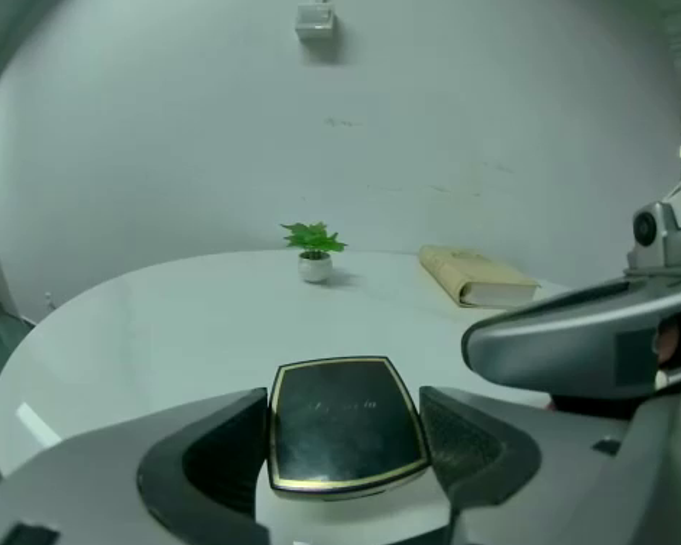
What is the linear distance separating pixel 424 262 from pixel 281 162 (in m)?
0.429

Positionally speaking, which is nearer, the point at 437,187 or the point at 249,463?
the point at 249,463

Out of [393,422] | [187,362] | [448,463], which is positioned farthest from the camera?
[187,362]

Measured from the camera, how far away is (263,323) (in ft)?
0.880

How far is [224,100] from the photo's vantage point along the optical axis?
1.490ft

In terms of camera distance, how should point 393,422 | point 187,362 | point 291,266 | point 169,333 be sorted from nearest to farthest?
point 393,422, point 187,362, point 169,333, point 291,266

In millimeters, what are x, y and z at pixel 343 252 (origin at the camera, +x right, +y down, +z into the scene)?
(7, -53, 571)

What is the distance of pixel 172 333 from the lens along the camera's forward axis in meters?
0.234

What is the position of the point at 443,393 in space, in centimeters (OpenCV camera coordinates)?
(4.5, 5.3, 8.2)

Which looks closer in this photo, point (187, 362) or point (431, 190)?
point (187, 362)

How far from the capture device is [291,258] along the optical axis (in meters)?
0.516

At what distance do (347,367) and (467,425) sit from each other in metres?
0.064

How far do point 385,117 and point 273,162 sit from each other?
0.299 metres

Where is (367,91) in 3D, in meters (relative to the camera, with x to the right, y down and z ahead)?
(0.065, -0.441, 0.444)

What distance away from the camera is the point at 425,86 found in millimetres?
427

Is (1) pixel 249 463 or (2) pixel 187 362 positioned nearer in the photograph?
(1) pixel 249 463

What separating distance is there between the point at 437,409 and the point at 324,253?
0.333m

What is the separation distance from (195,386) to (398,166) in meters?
0.576

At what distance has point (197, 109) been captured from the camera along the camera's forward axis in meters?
0.460

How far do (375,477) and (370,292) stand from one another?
296 mm

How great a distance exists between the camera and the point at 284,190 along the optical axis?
0.541 meters

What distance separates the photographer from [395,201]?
540 mm

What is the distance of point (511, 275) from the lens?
33.1cm
